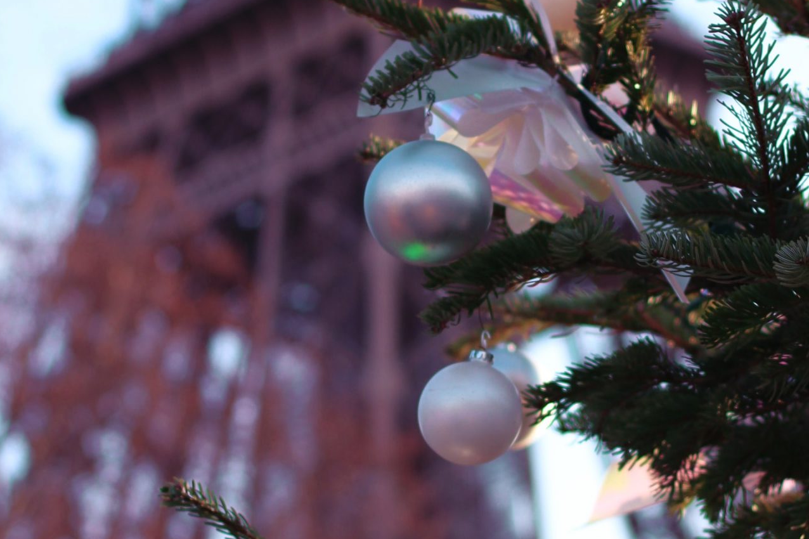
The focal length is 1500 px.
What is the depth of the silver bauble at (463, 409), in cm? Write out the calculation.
Edges: (481, 353), (481, 464)
Real span ≈ 9.3 cm
Span in the image = 464 − 353 = 111 px
Depth = focal length × real span ÷ span in the image = 1500 × 9.3 ÷ 111 = 125.7 cm
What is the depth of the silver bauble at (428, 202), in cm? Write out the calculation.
Edges: (363, 202), (492, 202)
Real span ≈ 10.0 cm
Span in the image = 492 − 363 = 129 px
Depth = focal length × real span ÷ span in the image = 1500 × 10.0 ÷ 129 = 116.3 cm
